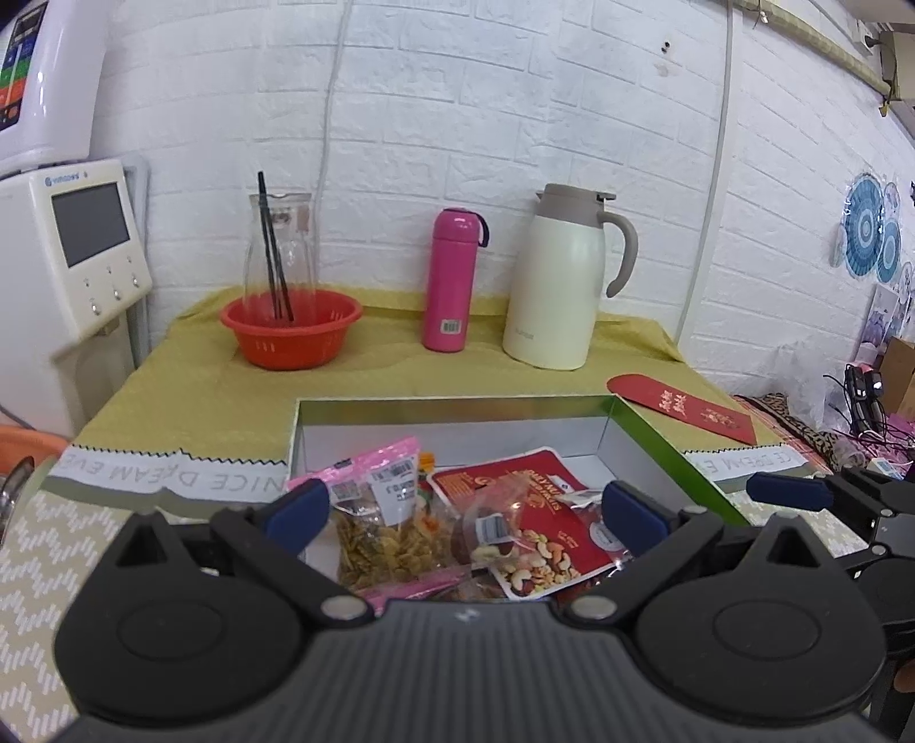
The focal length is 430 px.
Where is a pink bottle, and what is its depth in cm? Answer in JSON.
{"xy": [451, 279], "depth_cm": 56.6}
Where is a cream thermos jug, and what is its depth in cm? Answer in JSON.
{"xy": [560, 279], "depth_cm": 55.6}
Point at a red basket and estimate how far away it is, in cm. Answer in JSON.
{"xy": [290, 330], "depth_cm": 43.2}
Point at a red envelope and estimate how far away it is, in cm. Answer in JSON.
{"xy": [680, 406], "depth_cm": 53.9}
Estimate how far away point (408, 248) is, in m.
0.609
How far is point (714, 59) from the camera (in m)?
0.527
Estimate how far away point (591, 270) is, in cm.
55.4
